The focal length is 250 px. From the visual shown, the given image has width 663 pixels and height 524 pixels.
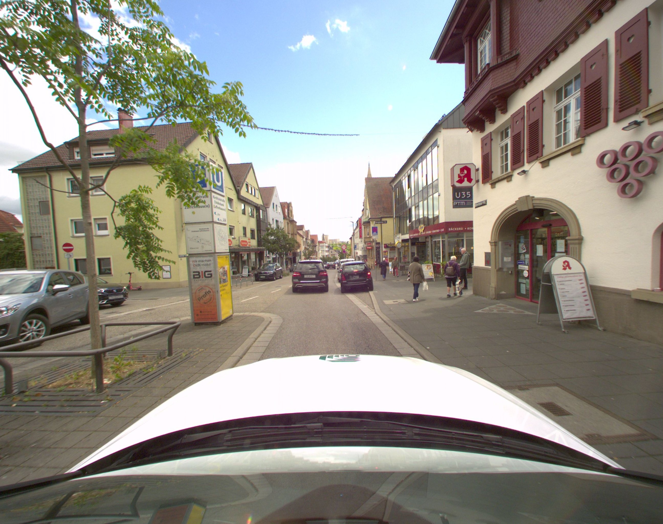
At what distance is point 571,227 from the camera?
5.24 metres

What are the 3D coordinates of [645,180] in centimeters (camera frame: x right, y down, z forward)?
(499, -128, 400)

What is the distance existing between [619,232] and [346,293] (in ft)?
30.1

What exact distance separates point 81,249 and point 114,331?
17.7m

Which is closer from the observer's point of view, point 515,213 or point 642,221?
point 642,221

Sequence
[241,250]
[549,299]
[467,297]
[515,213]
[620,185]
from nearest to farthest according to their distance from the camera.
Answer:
1. [620,185]
2. [549,299]
3. [515,213]
4. [467,297]
5. [241,250]

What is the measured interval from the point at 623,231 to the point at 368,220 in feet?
114

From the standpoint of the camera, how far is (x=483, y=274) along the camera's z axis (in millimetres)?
8650

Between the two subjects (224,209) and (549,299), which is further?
(224,209)

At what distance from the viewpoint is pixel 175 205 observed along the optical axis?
1705 cm

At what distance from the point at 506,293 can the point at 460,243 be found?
37.8 ft

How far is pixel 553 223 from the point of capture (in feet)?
20.9

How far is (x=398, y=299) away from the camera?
9.36 meters

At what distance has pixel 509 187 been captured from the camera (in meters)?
7.21

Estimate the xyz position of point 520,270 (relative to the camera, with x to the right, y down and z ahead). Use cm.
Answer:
(581, 30, 781)

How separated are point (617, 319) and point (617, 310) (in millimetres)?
170

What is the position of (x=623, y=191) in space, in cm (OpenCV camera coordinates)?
(498, -118, 430)

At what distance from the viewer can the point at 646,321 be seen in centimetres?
401

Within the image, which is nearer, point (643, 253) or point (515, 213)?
point (643, 253)

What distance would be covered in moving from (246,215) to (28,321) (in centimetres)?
2620

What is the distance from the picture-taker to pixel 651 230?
3.98 metres

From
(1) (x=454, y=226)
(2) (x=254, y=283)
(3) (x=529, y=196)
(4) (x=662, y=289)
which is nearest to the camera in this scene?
(4) (x=662, y=289)

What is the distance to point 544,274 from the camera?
16.8ft
